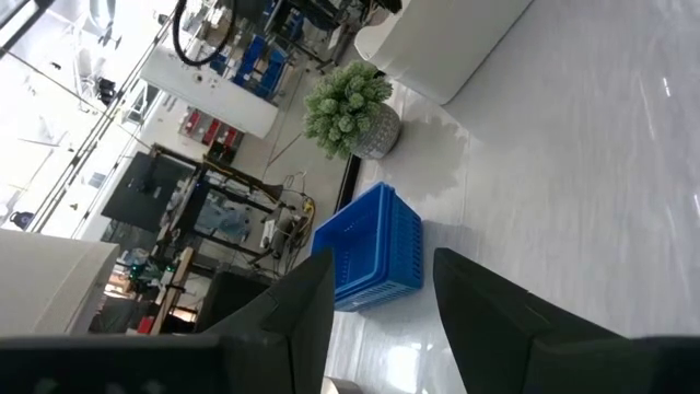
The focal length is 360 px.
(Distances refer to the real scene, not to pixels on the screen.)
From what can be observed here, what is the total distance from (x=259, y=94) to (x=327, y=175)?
2.43 metres

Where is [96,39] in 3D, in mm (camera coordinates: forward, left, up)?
(4098, 3002, 1876)

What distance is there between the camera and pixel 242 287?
99.48 inches

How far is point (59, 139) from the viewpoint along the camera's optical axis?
12.997ft

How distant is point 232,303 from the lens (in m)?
2.44

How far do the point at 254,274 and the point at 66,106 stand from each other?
3093 millimetres

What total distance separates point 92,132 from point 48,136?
0.41 m

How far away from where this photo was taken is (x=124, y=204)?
9.669 ft

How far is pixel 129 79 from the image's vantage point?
440.5 cm

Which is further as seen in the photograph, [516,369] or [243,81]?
[243,81]

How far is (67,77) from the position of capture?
3953 millimetres

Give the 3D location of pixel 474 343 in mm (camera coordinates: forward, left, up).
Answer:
(78, -27, -32)

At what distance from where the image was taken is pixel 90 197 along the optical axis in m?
4.12

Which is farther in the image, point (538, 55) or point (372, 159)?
point (372, 159)

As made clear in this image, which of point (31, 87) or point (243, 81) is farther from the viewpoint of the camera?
point (243, 81)

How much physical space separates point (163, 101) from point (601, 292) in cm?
542.6

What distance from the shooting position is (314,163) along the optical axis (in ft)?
11.83

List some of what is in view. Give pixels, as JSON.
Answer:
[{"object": "blue basket", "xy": [372, 257]}]
